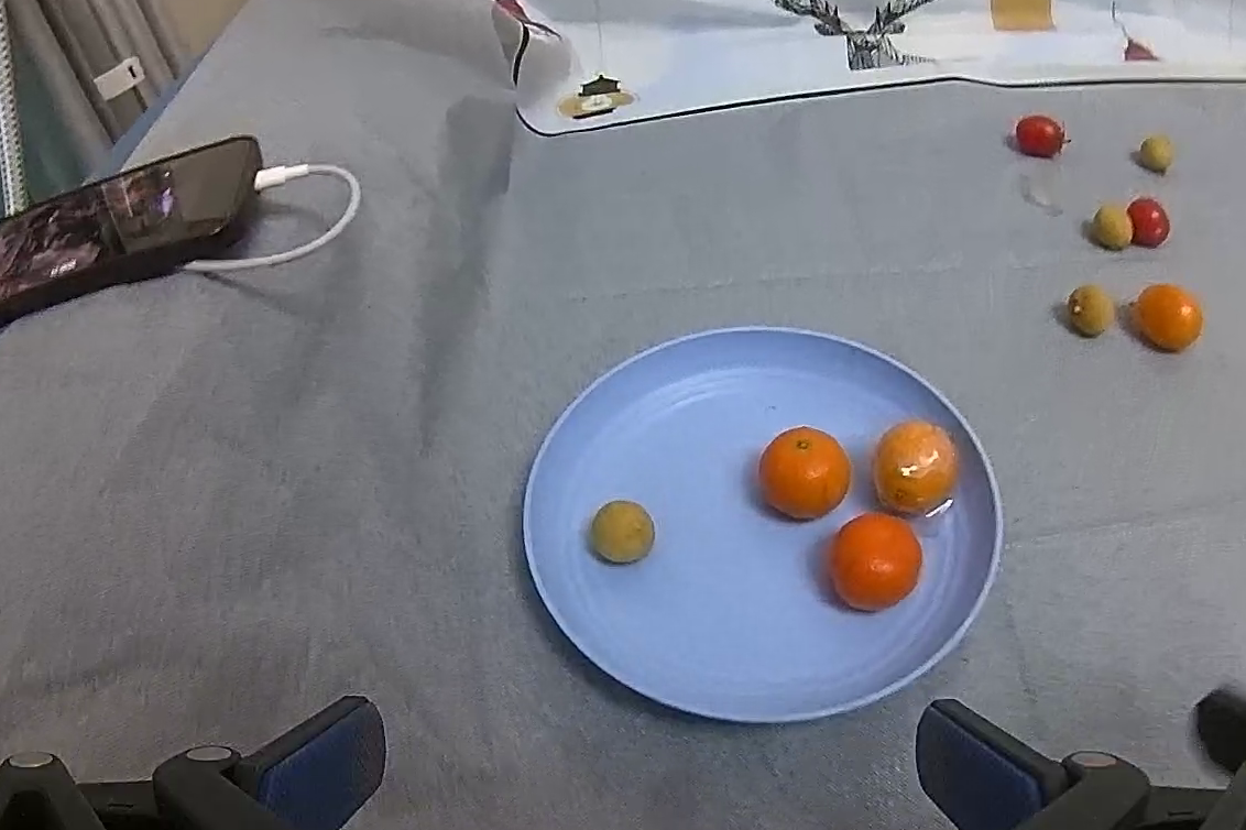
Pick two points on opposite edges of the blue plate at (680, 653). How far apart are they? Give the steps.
True size ≈ 19.7 cm
Opposite edges: (522, 526), (1002, 526)
Size in pixels = 1002 − 522 = 480 px
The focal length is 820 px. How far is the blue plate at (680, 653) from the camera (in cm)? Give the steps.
Depth = focal length × true size ÷ size in pixels = 820 × 19.7 ÷ 480 = 33.7 cm
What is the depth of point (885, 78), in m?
0.560
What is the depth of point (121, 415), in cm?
23.1
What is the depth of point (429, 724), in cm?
26.8
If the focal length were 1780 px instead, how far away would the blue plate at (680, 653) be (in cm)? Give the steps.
Depth = focal length × true size ÷ size in pixels = 1780 × 19.7 ÷ 480 = 73.1 cm
